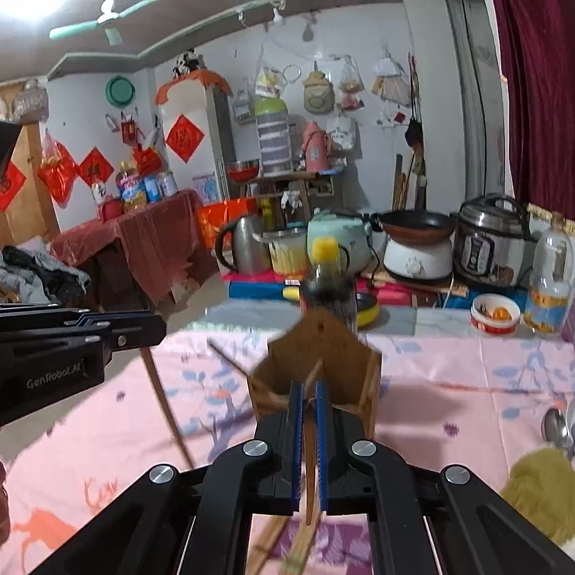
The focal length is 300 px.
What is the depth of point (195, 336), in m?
0.69
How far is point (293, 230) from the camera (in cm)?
102.0
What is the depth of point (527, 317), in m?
0.57
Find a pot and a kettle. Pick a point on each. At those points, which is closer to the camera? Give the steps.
Pot: at (493, 234), depth ≈ 71.9 cm
Kettle: at (251, 256), depth ≈ 109.0 cm
Compare the depths: 71.9 < 109.0
Answer: pot
